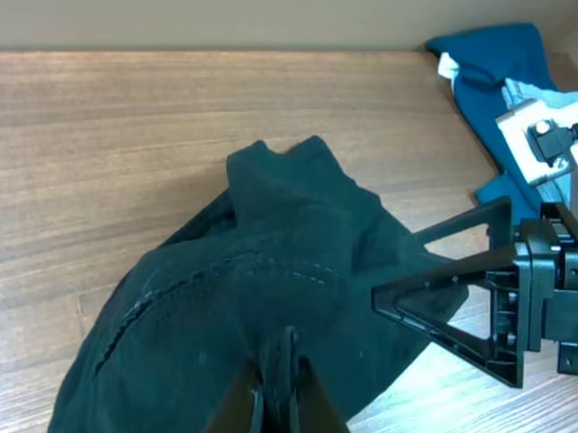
In this picture, how far from the camera is the point at (516, 324)?
The camera is 20.8cm from the point at (516, 324).

distance camera the point at (6, 411)
The point at (6, 411) sits about 34.6cm away.

Can you tell how far the point at (53, 239) is from the camera?
It's roughly 41.5cm from the lens.

Looking at this photo, what's the depth of the point at (403, 428)?
Looks like 45.3cm.

Which is closer: the point at (13, 357), the point at (131, 55)?
The point at (13, 357) is nearer the lens.

Camera distance of the point at (309, 29)?
61.1cm or so.

Kindly provide the distance between the point at (516, 324) and the point at (53, 239).
Just about 38.0cm.

Report the point-to-point distance between the point at (131, 55) and the point at (6, 411).
It comes to 38.9cm.

